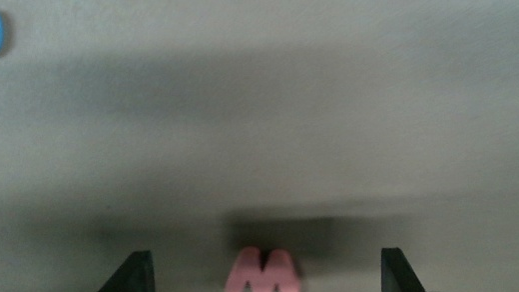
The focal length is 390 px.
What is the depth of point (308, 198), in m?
0.18
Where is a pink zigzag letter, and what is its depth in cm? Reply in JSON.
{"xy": [278, 274], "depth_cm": 18.1}
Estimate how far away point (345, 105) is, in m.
0.17
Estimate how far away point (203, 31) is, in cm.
16.6
